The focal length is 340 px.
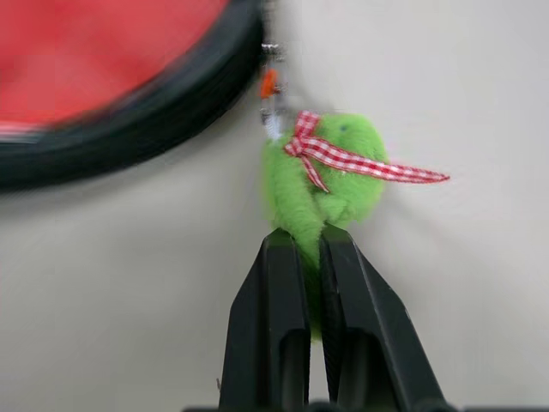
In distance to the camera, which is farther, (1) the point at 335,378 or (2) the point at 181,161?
(2) the point at 181,161

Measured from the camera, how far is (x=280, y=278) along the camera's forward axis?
0.228 ft

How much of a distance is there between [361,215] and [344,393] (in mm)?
52

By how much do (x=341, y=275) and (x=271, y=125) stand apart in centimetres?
6.8

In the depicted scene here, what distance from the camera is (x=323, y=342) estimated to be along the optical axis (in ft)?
0.25

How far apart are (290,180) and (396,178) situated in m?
0.04

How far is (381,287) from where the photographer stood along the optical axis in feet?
0.23

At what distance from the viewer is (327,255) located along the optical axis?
75 millimetres

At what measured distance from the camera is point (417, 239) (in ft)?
0.45

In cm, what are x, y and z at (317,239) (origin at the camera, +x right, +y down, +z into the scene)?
(1.2, 0.8, 8.5)

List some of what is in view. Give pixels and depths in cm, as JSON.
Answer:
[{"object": "green plush zip charm", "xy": [321, 184], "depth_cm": 10.0}]

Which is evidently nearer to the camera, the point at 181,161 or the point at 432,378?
the point at 432,378

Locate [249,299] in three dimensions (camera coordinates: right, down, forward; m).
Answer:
(-0.005, 0.019, 0.070)

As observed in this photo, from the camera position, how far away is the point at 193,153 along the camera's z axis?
5.26 inches

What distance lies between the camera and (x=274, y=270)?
0.07 m

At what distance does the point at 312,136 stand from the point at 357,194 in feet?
0.07

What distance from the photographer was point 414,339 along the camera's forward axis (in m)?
0.06
